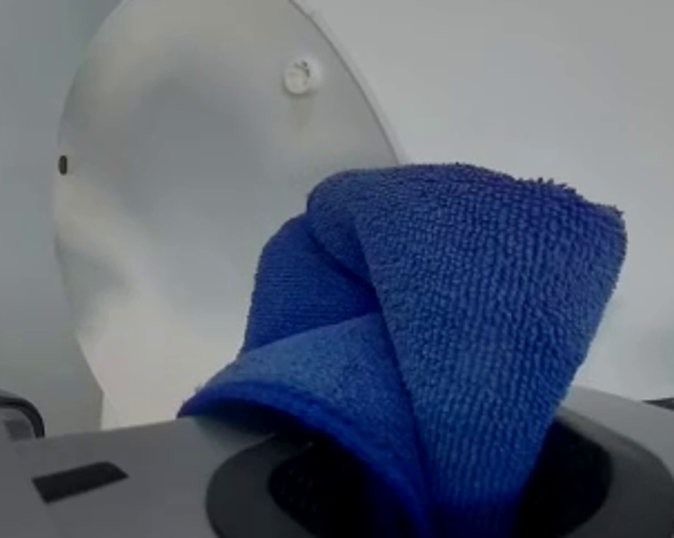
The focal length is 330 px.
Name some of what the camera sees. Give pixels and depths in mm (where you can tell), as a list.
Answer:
- lid (181, 161)
- cloth (450, 319): 71 mm

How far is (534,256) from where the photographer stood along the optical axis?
6.1 centimetres

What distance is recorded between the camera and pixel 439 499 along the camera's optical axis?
69mm

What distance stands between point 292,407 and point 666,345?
0.69 m

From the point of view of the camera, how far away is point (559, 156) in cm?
35.9

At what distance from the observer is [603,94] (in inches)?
11.45

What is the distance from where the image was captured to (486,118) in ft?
1.25

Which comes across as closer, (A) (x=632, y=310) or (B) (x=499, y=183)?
(B) (x=499, y=183)

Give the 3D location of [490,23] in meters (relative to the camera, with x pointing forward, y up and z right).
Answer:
(0.315, 0.304, 0.172)

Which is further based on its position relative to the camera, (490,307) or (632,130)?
(632,130)

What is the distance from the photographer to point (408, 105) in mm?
419

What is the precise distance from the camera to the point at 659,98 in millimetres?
255

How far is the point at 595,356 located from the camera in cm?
49.4

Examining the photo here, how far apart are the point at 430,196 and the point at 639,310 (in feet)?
1.90

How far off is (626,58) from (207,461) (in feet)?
1.65

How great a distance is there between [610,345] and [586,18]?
0.54 metres

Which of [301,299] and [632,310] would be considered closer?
[301,299]

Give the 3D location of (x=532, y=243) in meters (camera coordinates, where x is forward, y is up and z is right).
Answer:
(0.061, 0.004, 0.040)
